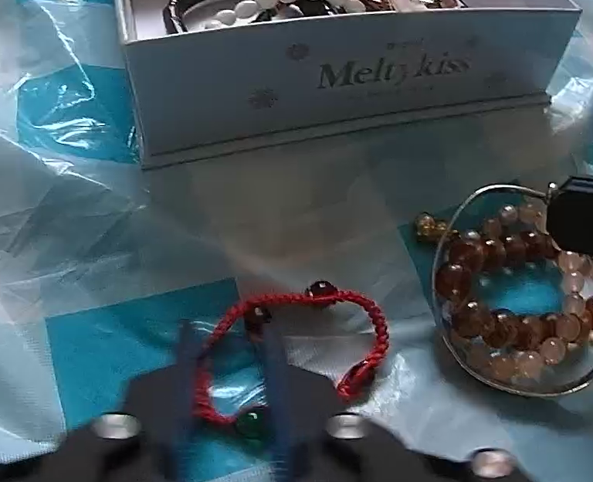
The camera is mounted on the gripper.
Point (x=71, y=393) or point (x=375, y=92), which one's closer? Point (x=71, y=393)
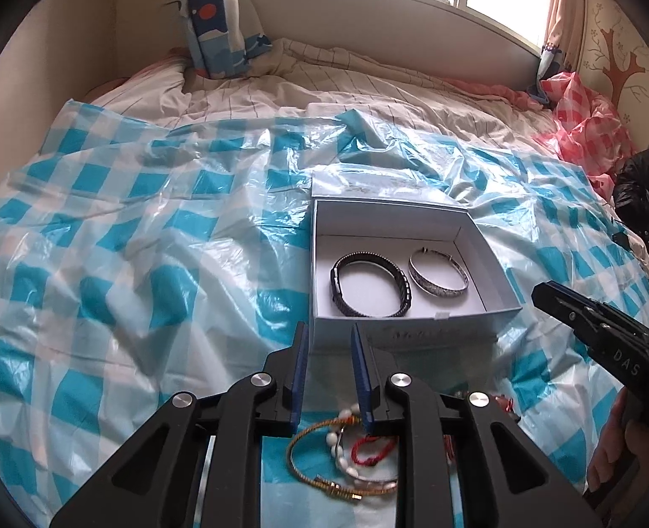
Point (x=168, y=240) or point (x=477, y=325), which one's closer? Point (x=477, y=325)
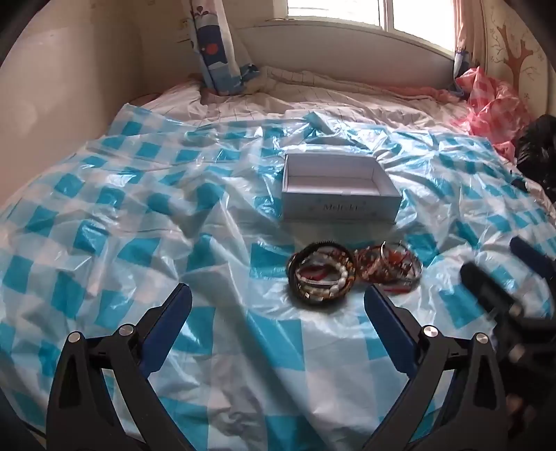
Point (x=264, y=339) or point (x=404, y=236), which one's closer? Point (x=264, y=339)
